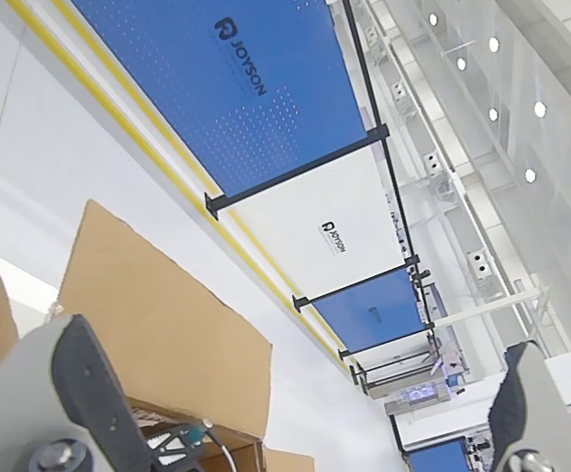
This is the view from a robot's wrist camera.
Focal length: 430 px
hey which is further back, pixel 468,185 or pixel 393,330
Pixel 468,185.
Check if pixel 468,343 is closer to camera than pixel 435,77. Write 1 for yes and 0 for no.
1
How far are pixel 287,19 and pixel 238,101 from each other (feet)?
~1.5 feet.
Tell me the distance from the viewpoint to pixel 287,19. In feet, please.
~6.7 feet.
Determine whether pixel 230,40 is positioned at a distance of less than 11 feet from the camera. Write 1 for yes and 0 for no.
1
Depth estimate for pixel 238,101, please. In feet, please.
~7.6 feet.
Find the distance between pixel 468,343 and pixel 468,185. In feet, please.
~9.4 feet.
